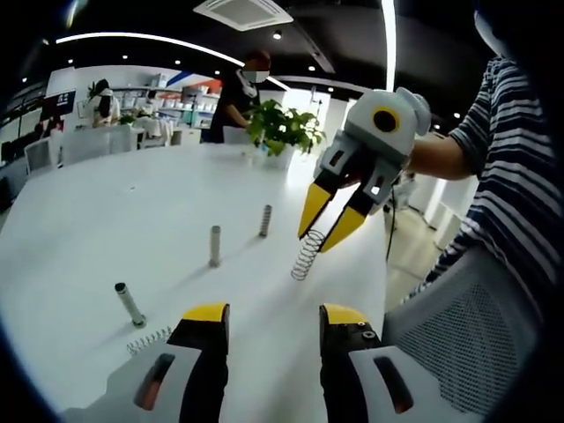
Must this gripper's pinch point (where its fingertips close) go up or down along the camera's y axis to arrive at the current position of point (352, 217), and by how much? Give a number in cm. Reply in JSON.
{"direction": "up", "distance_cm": 6.0}

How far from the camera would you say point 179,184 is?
17.80 inches

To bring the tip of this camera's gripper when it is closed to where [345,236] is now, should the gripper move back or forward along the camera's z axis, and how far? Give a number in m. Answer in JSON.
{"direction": "forward", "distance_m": 0.036}

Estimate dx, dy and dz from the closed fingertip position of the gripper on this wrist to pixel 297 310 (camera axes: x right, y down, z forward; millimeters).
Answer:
(18, 49, 85)

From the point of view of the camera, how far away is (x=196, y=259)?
9.27 inches

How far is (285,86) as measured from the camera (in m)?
4.87

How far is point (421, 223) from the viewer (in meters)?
3.80

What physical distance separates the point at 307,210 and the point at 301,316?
12.5 centimetres

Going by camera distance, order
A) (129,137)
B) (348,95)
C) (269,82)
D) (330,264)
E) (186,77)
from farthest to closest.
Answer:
(269,82), (348,95), (186,77), (129,137), (330,264)

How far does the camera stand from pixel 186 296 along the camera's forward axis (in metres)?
0.18

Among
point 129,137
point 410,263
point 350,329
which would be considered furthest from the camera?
point 410,263

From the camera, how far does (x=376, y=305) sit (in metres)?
0.22

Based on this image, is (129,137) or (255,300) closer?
(255,300)

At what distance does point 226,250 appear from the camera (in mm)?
269

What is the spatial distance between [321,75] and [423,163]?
5.38m

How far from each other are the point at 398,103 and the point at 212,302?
28.0cm

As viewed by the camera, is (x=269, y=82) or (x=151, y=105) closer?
(x=151, y=105)

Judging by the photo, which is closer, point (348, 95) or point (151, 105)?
point (151, 105)

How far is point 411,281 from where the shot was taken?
1673mm

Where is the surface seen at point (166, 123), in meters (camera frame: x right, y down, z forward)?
(-1.616, -1.366, 2.065)

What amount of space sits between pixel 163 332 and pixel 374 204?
239 millimetres

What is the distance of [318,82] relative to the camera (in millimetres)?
4186

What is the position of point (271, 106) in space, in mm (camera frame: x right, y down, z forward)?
(-34, -540, 778)

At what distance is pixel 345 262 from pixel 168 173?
56.6 cm

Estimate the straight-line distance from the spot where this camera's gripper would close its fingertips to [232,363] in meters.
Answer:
0.09

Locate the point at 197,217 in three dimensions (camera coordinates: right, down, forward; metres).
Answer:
(-0.154, -0.004, 0.331)

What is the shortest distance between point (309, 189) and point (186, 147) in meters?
1.10
